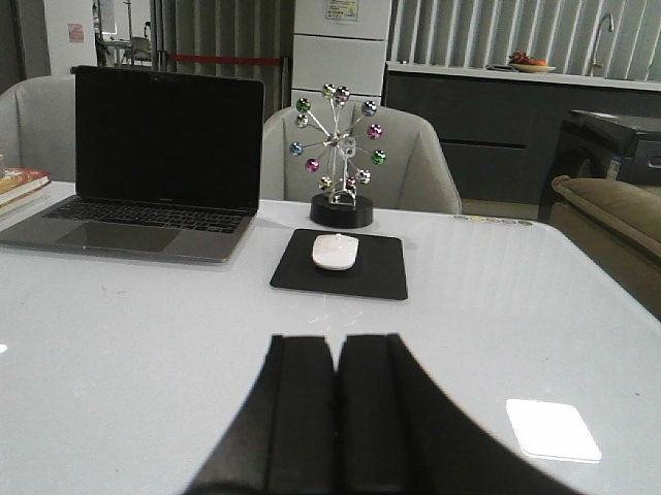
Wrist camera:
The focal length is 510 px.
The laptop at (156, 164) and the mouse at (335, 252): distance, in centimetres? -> Estimated: 36cm.
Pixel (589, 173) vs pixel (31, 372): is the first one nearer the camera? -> No
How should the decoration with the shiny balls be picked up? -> Gently, by its sturdy black base
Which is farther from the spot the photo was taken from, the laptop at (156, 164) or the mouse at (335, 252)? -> The laptop.
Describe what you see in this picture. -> An open laptop, a white mouse on a black pad and a decoration with shiny colored balls sit on a white table, with chairs and a kitchen-like counter behind and dark gripper fingers in the foreground.
